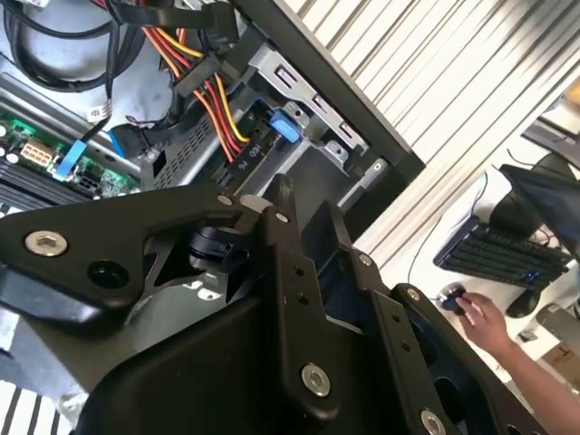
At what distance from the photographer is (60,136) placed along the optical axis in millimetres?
292

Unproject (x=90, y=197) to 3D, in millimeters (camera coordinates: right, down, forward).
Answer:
(-177, -18, 316)

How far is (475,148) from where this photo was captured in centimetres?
47.5

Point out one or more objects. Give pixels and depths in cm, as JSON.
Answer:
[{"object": "keyboard", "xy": [498, 255], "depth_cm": 77.6}]

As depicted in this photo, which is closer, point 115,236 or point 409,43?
point 115,236

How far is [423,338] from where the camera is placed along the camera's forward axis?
103mm

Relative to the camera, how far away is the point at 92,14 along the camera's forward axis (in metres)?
0.260

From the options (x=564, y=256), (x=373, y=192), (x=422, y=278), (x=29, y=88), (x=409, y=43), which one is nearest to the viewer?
(x=373, y=192)

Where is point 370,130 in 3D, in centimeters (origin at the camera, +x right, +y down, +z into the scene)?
(4.4, -4.7, 19.5)

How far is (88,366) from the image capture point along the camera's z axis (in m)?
0.060

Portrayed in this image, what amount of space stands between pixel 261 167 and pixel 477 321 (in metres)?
0.780

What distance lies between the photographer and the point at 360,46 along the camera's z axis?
348 millimetres

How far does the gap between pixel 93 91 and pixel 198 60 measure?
0.175m

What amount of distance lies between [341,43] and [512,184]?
1.287ft

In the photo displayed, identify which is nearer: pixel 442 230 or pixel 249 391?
pixel 249 391

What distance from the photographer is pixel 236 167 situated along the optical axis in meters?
0.187

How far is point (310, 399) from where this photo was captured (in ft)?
0.194

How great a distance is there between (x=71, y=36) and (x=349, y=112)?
0.204 metres
